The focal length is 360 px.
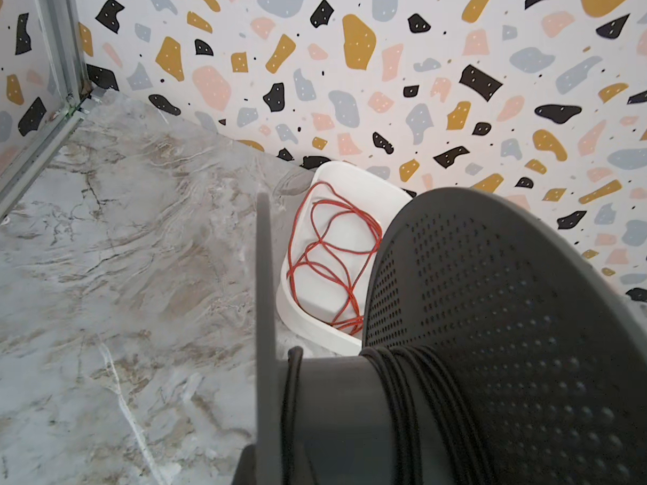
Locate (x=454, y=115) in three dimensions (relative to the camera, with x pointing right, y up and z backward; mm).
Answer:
(170, 156, -517)

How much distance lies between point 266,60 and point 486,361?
467 millimetres

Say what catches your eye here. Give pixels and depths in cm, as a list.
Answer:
- dark grey spool (350, 427): 10.6 cm

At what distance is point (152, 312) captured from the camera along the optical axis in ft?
1.20

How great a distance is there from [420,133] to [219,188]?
0.966ft

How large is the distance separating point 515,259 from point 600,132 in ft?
1.76

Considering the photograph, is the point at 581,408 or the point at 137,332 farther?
the point at 137,332

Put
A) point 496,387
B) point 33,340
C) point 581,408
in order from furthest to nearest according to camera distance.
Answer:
point 33,340 > point 496,387 > point 581,408

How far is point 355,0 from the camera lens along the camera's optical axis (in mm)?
425

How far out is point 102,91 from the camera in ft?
1.67

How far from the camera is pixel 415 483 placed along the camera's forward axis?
0.10 metres

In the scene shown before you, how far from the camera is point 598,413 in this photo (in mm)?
75

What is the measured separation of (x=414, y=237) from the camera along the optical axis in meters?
0.15

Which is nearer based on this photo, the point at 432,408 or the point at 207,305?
the point at 432,408

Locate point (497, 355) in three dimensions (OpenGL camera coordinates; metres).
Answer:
(0.046, -0.029, -0.102)

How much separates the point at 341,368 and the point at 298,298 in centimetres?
32.4

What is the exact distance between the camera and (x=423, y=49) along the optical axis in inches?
18.08

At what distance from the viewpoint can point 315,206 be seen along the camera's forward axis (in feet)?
1.68
